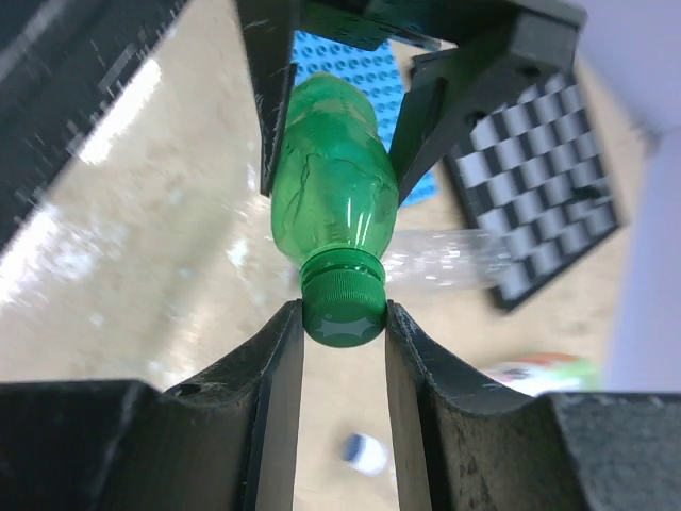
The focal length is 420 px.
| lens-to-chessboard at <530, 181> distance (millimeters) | 536 |
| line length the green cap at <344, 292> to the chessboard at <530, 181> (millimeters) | 476 |
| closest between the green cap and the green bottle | green cap |
